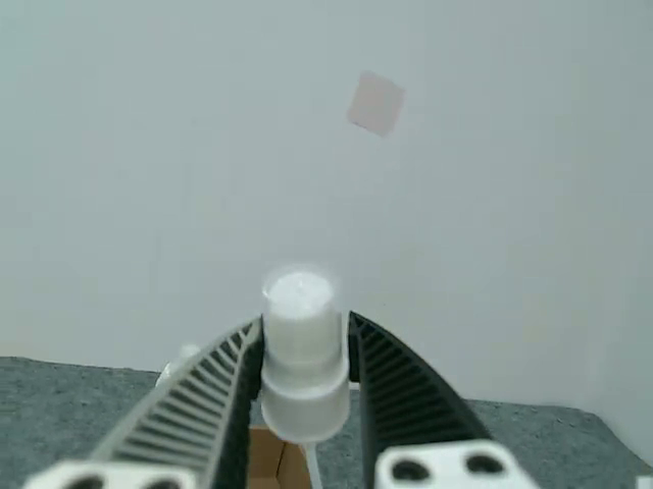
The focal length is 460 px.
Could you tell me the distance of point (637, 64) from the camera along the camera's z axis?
2.067 ft

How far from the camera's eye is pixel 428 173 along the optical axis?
0.624 metres

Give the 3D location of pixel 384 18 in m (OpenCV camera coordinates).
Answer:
(0.070, -0.278, 0.556)

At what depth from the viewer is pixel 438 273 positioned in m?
0.680

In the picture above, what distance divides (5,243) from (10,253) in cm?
1.2

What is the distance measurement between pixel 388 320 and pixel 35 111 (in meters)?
0.522

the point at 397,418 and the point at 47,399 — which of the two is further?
the point at 47,399

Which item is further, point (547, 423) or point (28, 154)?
point (547, 423)

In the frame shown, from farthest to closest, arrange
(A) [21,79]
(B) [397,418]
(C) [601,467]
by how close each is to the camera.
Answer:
1. (C) [601,467]
2. (A) [21,79]
3. (B) [397,418]

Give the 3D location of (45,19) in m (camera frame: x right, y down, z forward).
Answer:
(-0.301, -0.247, 0.492)

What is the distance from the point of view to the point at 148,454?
7.8 centimetres

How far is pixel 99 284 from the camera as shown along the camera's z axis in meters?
0.583

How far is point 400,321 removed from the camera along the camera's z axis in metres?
0.694

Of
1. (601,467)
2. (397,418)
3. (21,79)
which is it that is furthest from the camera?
(601,467)

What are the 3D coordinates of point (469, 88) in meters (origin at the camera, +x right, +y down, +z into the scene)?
(0.189, -0.212, 0.605)

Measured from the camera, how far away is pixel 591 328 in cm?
79.0

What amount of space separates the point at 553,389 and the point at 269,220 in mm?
599

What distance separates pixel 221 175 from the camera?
56.6cm

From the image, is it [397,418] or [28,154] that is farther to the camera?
[28,154]

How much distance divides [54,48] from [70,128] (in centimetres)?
8.5

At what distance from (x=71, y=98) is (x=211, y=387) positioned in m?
0.531

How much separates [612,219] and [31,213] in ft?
2.654

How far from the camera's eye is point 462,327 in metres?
0.724
